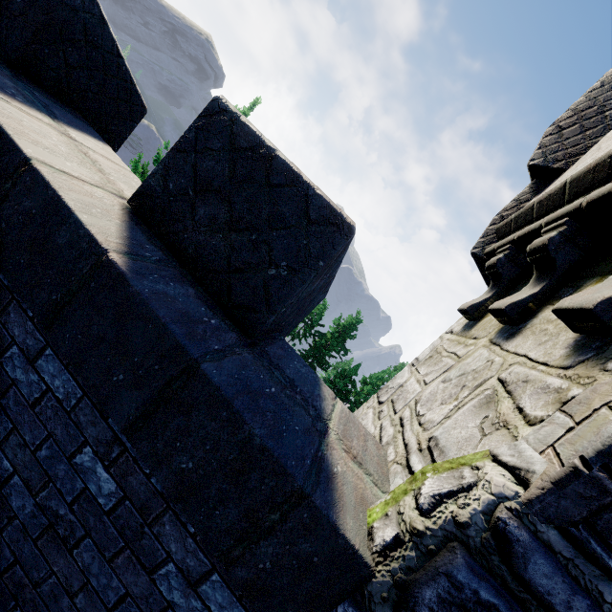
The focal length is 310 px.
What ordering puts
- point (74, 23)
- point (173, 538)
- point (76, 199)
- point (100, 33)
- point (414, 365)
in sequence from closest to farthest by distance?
point (173, 538) → point (76, 199) → point (74, 23) → point (100, 33) → point (414, 365)

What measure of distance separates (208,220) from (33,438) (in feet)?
4.99

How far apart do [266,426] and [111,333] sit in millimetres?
853

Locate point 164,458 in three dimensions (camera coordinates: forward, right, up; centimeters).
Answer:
(138, -64, -69)

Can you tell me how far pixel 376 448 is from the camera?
88.9 inches

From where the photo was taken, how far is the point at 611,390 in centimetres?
111

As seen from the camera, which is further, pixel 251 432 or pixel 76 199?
pixel 76 199

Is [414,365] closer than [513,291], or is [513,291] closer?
[513,291]

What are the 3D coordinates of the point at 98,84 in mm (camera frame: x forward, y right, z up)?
(3002, -2040, 2172)

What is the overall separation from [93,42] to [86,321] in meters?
2.87

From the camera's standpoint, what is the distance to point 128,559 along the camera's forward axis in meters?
1.42

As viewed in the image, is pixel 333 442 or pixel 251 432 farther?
pixel 333 442

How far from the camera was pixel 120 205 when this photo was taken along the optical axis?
2.05 metres

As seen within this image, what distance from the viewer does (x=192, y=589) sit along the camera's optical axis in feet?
4.43

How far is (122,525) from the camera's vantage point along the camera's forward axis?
4.69 feet

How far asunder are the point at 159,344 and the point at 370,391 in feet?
111

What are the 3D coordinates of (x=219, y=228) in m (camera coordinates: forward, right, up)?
(2.03, -0.57, 0.52)

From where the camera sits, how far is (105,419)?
4.78 feet

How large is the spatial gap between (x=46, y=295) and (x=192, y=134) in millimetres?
1344

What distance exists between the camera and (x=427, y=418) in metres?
2.31

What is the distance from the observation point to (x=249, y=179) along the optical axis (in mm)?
1984

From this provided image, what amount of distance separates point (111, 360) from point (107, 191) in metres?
1.27

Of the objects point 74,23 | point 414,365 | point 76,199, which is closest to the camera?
point 76,199
